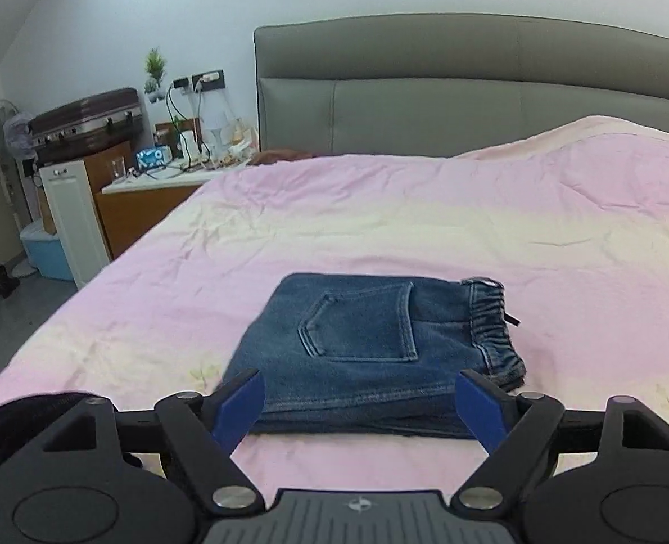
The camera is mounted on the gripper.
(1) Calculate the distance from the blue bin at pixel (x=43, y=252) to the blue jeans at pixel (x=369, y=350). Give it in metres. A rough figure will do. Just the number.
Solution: 2.3
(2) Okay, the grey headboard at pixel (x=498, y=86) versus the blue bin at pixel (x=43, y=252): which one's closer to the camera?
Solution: grey headboard
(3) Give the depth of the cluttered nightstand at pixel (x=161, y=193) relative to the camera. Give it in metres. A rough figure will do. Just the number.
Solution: 1.5
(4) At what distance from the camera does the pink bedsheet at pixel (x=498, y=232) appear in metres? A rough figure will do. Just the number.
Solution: 0.7
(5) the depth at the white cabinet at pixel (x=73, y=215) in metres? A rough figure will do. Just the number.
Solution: 1.6
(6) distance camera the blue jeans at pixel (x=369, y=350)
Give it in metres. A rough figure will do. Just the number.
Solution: 0.5
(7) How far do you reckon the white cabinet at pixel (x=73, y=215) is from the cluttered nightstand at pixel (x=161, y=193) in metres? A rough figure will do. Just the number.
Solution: 0.6
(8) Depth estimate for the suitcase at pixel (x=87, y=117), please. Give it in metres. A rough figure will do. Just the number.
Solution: 1.5
